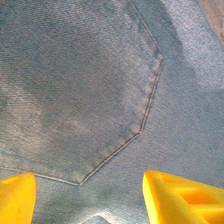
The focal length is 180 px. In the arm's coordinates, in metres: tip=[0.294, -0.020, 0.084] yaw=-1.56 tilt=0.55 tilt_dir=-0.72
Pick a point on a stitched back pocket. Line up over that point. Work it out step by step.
Stitched back pocket: at (55, 93)
Where the gripper would land: (56, 149)
Error right in the image ≈ -0.001 m
Error up in the image ≈ 0.048 m
Image right, in the arm's axes = (cos(yaw), sin(yaw)) = (cos(-1.56), sin(-1.56)) = (0.011, -1.000)
Image up, in the arm's axes = (-sin(yaw), cos(yaw)) = (1.000, 0.011)
Move = error right * image right + error up * image up = -0.001 * (0.011, -1.000) + 0.048 * (1.000, 0.011) = (0.048, 0.002) m
Target = tip + move = (0.294, -0.020) + (0.048, 0.002) = (0.342, -0.018) m
Length of the move = sqrt(0.048^2 + 0.002^2) = 0.048 m
Already lined up (within 0.02 m)? 0.048 >= 0.02, so no
